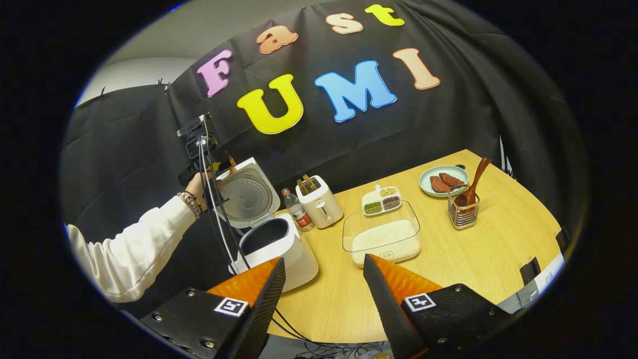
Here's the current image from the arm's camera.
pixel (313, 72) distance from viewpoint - 730mm
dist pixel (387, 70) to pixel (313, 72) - 376mm
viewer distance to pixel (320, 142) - 875mm
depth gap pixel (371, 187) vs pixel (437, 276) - 522mm
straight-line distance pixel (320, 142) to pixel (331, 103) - 230mm
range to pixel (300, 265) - 425mm
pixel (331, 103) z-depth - 793mm
